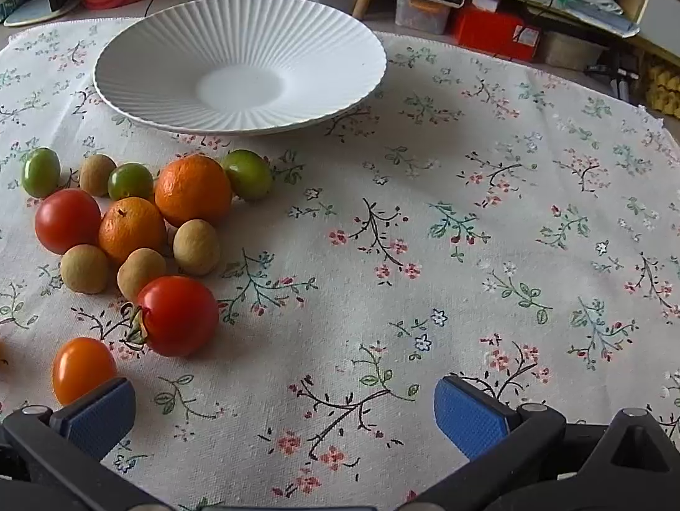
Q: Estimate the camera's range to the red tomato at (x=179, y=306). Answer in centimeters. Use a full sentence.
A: The distance from the camera to the red tomato at (x=179, y=306) is 19.4 cm.
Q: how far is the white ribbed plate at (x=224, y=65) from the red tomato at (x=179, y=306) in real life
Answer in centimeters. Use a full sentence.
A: In the real scene, the red tomato at (x=179, y=306) and the white ribbed plate at (x=224, y=65) are separated by 23.4 cm, point to point.
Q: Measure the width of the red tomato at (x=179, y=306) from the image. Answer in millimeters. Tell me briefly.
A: The width of the red tomato at (x=179, y=306) is 34 mm.
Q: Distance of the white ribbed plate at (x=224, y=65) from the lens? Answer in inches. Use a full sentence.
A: Along the camera's viewing axis, the white ribbed plate at (x=224, y=65) is 13.5 in out.
